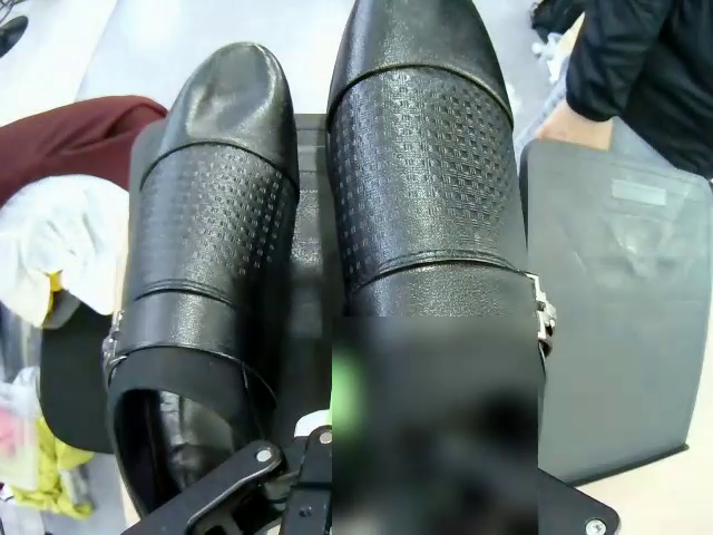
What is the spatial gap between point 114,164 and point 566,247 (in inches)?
22.59

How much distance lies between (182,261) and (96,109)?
1.733 feet

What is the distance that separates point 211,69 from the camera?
0.593 ft

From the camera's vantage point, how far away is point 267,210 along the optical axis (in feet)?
0.559

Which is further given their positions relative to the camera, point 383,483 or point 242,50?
point 242,50

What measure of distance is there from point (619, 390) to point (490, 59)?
249 mm

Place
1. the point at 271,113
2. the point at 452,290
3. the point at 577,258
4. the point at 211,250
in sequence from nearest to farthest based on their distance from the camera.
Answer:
1. the point at 452,290
2. the point at 211,250
3. the point at 271,113
4. the point at 577,258

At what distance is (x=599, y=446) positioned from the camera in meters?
0.249

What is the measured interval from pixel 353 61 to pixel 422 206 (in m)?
0.062

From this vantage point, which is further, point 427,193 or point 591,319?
point 591,319

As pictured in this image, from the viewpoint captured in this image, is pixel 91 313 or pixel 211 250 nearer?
pixel 211 250

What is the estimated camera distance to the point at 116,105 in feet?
1.582

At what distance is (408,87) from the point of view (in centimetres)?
12.2

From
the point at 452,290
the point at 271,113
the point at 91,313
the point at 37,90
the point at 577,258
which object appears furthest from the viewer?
the point at 37,90

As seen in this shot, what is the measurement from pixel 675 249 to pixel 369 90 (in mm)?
279

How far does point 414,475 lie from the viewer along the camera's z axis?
82 mm

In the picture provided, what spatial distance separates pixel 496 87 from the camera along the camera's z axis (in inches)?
5.25

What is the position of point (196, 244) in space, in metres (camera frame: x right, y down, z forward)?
(-0.063, -0.012, 0.149)

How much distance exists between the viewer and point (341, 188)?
13.2 cm

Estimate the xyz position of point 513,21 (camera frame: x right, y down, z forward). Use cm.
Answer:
(70.3, -114.2, 149.0)

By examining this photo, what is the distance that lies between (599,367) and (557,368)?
0.129 ft

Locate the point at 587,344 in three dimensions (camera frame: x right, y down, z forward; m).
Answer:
(0.157, 0.048, 0.243)

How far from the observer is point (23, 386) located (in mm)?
922
